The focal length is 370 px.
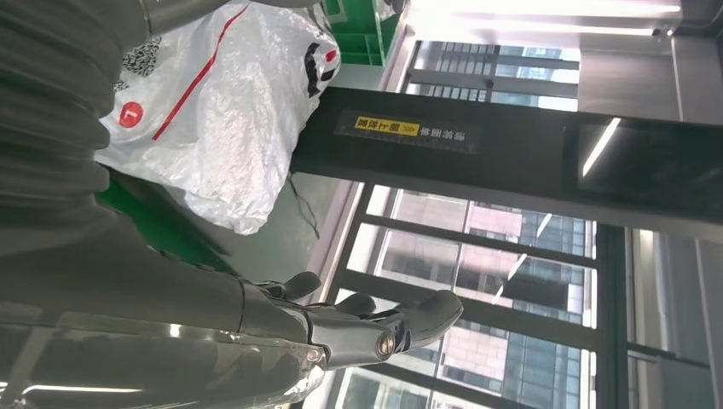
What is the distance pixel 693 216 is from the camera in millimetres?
386
